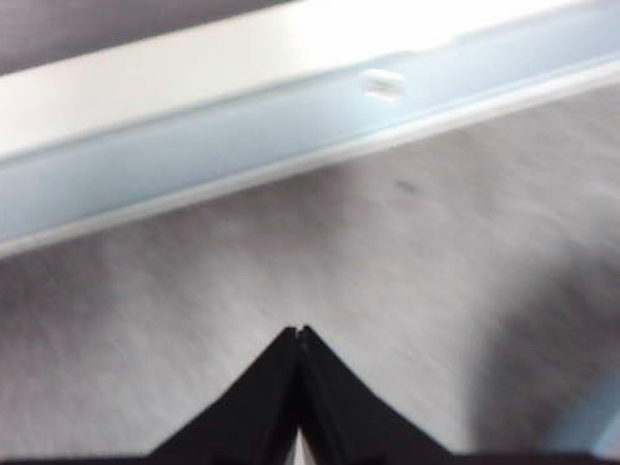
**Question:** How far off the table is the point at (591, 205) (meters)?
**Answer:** about 0.000 m

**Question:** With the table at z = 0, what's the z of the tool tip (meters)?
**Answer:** about 0.070 m

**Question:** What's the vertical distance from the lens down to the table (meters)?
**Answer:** about 0.192 m

